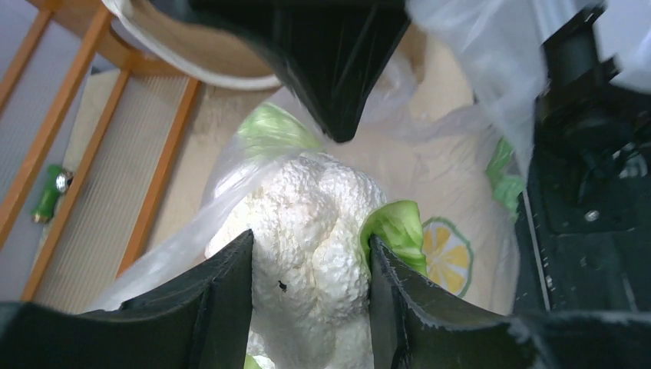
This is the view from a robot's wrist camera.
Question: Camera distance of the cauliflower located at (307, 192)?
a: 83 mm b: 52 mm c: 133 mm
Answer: c

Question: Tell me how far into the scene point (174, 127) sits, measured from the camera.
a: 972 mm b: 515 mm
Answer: b

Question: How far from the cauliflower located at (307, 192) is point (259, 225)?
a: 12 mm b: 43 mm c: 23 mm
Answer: c

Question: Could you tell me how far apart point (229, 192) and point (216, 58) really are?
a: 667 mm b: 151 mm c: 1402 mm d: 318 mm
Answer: d

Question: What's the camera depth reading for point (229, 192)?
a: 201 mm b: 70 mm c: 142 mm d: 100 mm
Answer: c

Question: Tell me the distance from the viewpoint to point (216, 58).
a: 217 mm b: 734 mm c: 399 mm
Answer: c

